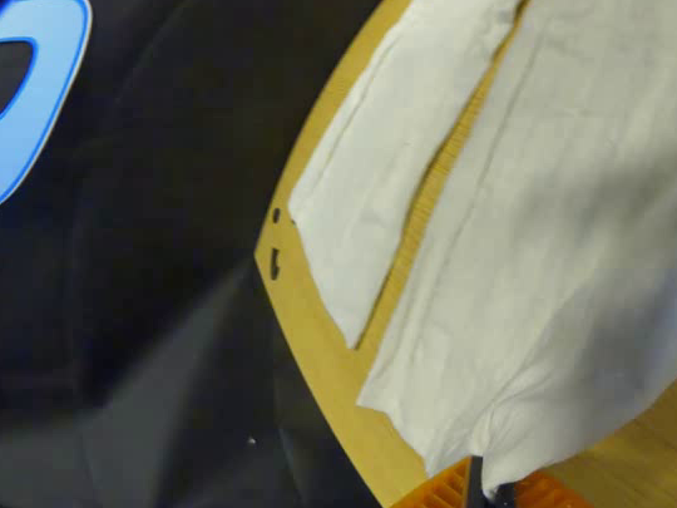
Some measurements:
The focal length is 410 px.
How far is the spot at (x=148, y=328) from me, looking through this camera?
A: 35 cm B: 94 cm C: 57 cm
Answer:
C
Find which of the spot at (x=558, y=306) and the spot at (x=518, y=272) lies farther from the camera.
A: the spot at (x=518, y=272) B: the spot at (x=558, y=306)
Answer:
A
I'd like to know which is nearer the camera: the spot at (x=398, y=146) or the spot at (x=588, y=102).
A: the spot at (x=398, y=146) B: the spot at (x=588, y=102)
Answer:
B
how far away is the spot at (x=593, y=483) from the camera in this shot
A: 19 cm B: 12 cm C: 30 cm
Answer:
B
